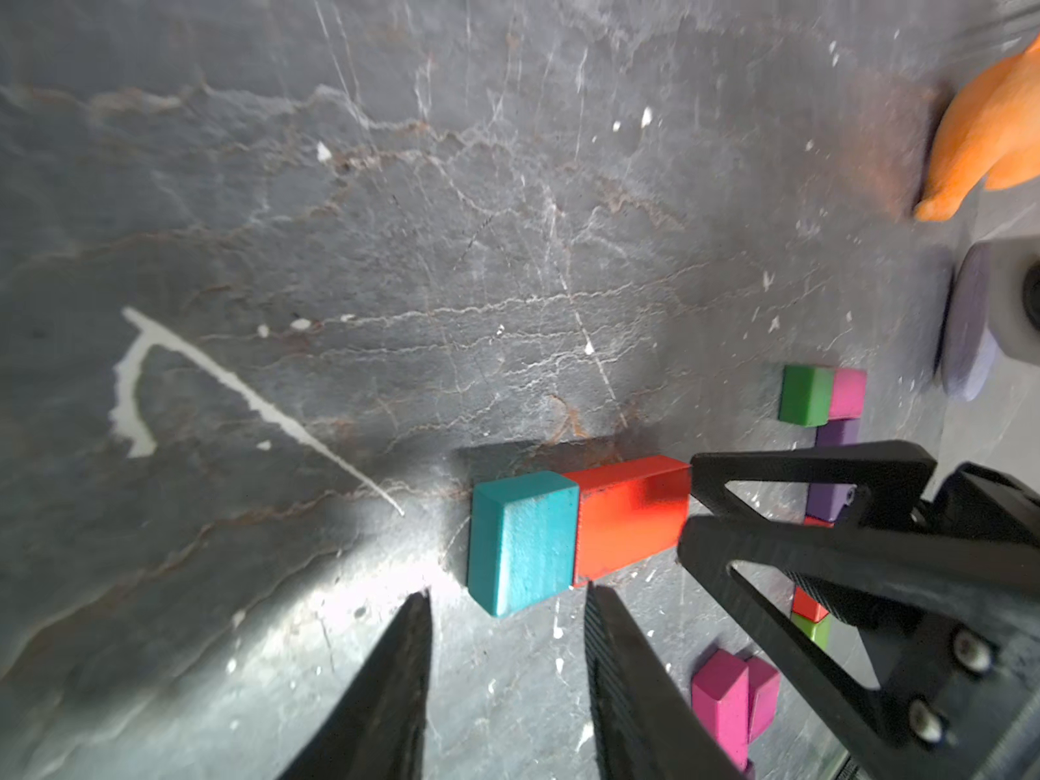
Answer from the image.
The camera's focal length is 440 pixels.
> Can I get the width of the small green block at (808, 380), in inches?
Around 1.1 inches across.
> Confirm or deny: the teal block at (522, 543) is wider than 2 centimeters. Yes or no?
Yes.
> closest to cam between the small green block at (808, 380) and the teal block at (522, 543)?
It's the teal block.
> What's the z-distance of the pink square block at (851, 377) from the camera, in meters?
I'd say 0.264 meters.
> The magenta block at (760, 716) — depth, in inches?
It's 9.4 inches away.
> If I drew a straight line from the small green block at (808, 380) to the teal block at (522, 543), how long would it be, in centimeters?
Around 19.5 centimeters.
